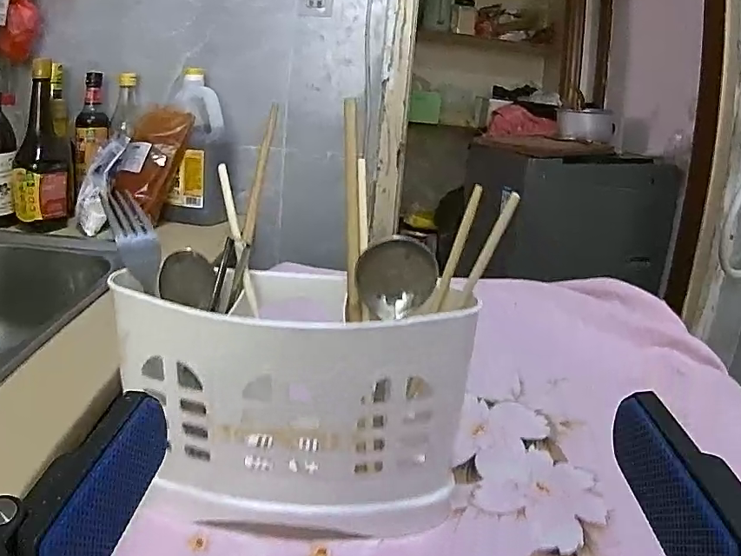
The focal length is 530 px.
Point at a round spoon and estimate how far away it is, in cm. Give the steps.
Position in the image: (398, 272)
Edge pixels: (357, 289), (437, 265)
Span in the image = √((437 - 357)² + (289 - 265)²) = 84 px
Real span ≈ 4.3 cm
Depth = focal length × real span / span in the image = 530 × 4.3 / 84 = 27.1 cm
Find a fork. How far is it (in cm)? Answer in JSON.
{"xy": [137, 244], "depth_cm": 26.9}
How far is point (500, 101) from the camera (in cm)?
205.2
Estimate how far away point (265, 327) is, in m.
0.22
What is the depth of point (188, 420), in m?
0.24
